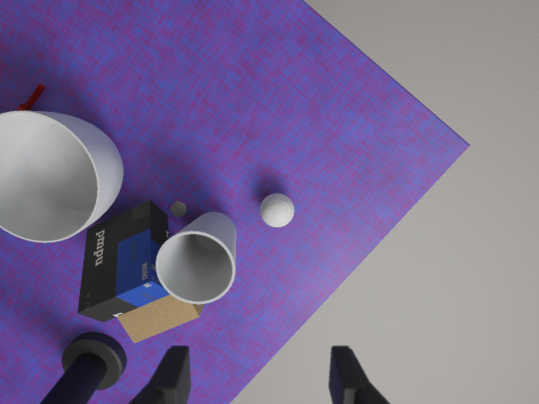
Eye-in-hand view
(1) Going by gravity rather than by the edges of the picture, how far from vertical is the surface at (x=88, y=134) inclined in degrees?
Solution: ~3°
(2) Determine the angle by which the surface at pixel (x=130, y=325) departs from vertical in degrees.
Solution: ~90°
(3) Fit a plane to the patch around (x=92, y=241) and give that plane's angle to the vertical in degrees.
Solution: ~38°
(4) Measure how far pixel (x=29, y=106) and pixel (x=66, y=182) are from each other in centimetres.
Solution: ~9.9cm
